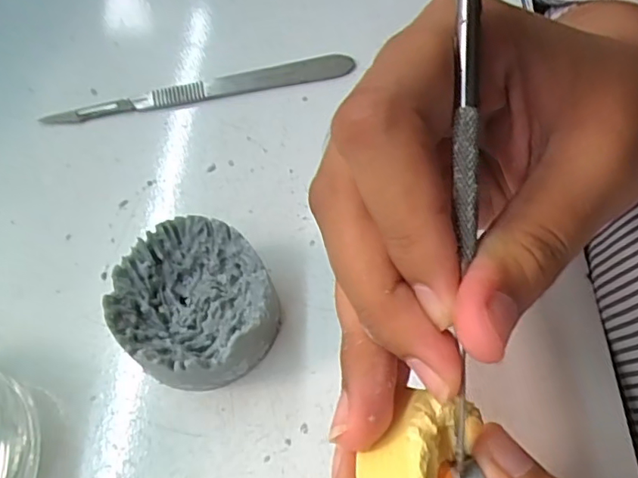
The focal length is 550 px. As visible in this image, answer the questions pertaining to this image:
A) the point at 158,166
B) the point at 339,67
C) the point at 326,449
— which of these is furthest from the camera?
the point at 339,67

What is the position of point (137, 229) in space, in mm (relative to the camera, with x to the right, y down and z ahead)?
(-71, -4, 215)

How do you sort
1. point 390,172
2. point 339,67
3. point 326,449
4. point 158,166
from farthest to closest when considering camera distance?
point 339,67 > point 158,166 > point 326,449 > point 390,172

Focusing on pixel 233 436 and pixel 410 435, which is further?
pixel 233 436

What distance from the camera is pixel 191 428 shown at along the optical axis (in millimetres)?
177

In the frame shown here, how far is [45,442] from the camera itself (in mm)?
177

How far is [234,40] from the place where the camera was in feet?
1.261

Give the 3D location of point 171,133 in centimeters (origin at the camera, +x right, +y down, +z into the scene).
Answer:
(-6.4, -4.6, 23.7)

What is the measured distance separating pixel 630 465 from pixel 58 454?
17.5cm

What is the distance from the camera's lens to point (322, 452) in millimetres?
172

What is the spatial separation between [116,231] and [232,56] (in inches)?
8.98

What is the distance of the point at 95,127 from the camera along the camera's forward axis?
24.0 centimetres

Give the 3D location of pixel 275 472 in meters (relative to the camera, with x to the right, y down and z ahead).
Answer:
(-0.014, 0.073, 0.171)

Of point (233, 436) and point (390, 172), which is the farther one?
point (233, 436)

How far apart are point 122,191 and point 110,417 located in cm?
9.0

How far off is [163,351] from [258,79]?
5.21 inches

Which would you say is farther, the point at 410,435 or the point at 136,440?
the point at 136,440

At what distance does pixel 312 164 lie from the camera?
227 mm

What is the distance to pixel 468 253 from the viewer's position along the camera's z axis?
109 millimetres

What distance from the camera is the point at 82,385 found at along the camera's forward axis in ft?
0.609

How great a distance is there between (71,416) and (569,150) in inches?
6.62

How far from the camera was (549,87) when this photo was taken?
125 mm
